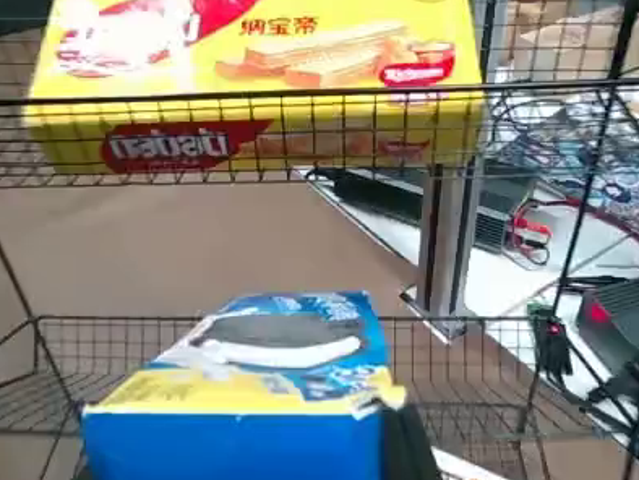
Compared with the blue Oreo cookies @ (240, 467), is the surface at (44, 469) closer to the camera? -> no
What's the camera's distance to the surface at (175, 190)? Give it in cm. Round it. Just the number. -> 90
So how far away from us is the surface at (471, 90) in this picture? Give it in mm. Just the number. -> 247
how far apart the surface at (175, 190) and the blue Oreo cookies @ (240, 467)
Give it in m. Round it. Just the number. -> 0.82
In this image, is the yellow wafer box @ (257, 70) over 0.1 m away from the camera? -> yes
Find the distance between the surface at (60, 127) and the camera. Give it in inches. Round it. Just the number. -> 10
